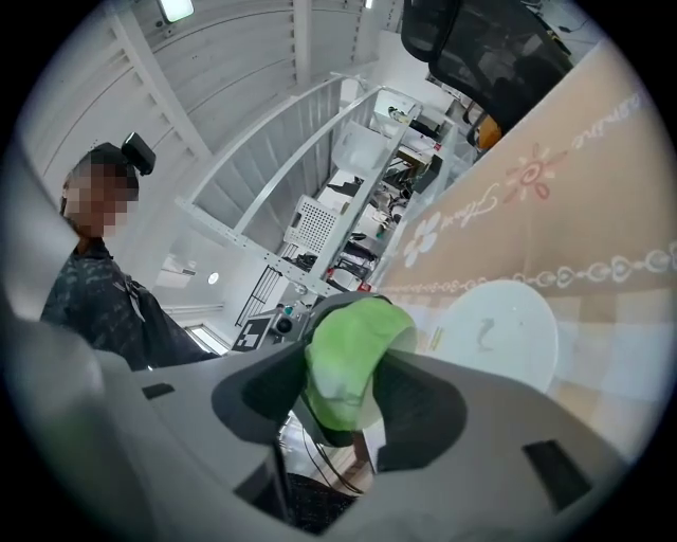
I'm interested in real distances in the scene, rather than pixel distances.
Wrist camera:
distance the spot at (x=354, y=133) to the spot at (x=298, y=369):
1.01 m
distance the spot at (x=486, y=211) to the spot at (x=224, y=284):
7.53 m
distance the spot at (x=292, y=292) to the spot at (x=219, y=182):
5.91 m
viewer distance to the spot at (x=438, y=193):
0.78 m
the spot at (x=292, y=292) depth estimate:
6.34 m
